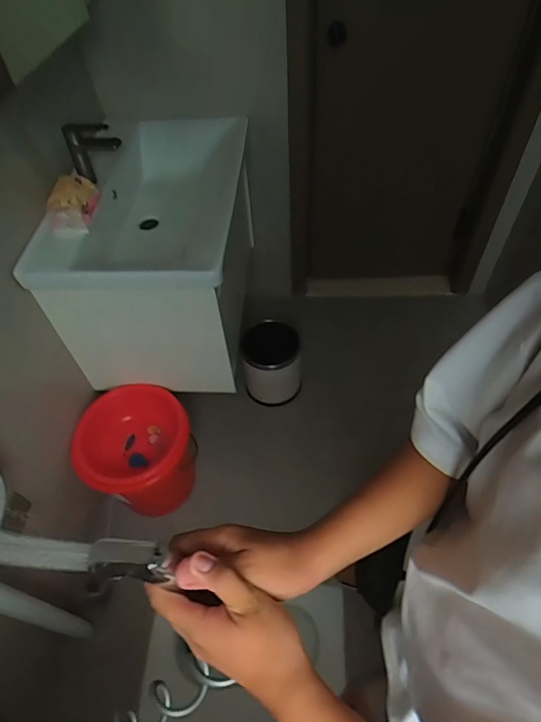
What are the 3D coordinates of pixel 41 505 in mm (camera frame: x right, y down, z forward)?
(-678, 426, 1313)

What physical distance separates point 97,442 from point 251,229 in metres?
1.039

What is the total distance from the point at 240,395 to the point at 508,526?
1529 mm

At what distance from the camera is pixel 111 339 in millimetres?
1270

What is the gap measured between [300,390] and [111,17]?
53.60 inches

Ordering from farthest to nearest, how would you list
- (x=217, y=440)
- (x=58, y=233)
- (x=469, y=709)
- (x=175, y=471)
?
(x=217, y=440) → (x=175, y=471) → (x=58, y=233) → (x=469, y=709)

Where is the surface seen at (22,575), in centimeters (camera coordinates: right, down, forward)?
(-68.6, 59.2, 123.2)

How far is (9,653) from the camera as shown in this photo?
114.1 cm

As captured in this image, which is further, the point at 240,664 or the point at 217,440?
the point at 217,440

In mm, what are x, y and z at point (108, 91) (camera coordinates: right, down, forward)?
(-557, -925, 1526)

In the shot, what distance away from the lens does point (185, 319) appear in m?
1.167

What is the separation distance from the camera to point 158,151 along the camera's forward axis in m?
1.531

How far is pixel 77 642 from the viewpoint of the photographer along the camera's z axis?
1.236 metres

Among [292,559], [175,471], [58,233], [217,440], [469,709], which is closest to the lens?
[469,709]

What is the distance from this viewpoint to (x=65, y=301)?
1.148m

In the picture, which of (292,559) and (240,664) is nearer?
(240,664)

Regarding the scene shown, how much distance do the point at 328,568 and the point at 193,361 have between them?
3.248 feet

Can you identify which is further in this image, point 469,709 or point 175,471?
point 175,471

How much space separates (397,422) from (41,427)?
1.295 metres

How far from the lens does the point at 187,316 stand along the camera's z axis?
115.2 centimetres

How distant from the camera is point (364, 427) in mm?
1801

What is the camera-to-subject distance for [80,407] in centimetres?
140.2

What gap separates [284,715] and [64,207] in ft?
3.691
